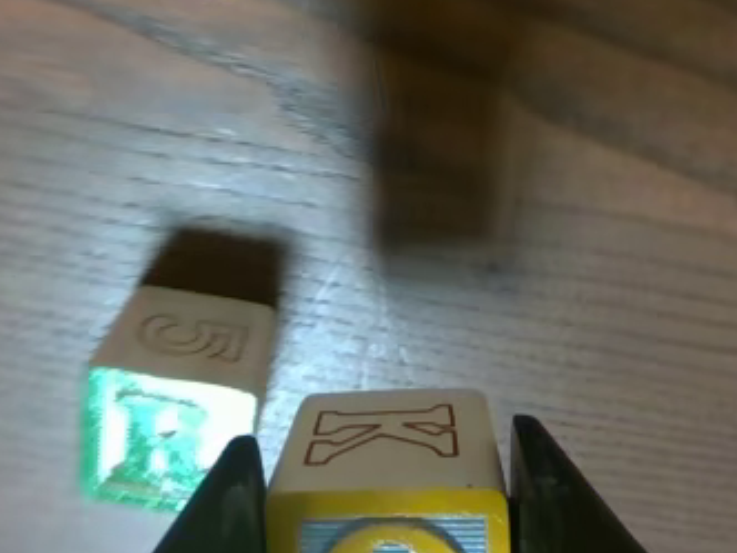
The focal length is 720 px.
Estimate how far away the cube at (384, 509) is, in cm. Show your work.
Real span ≈ 2.7 cm
Endpoints: (267, 509), (507, 509)
Apparent span = 507 - 267 = 240 px
Distance = focal length · real span / apparent span = 720 · 2.7 / 240 = 8.1 cm
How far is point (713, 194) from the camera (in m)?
0.139
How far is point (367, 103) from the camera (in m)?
0.133
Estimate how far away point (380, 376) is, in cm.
15.6
